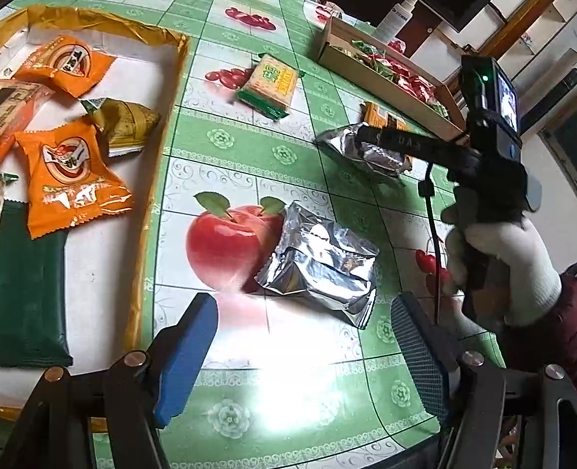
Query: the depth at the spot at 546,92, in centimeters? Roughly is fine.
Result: 176 cm
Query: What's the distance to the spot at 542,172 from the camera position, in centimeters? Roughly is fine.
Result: 209 cm
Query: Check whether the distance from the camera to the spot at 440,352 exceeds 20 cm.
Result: no
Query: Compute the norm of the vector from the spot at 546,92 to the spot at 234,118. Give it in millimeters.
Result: 3000 mm
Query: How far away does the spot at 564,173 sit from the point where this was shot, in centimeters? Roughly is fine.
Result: 190 cm
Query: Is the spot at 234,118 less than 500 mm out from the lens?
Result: yes
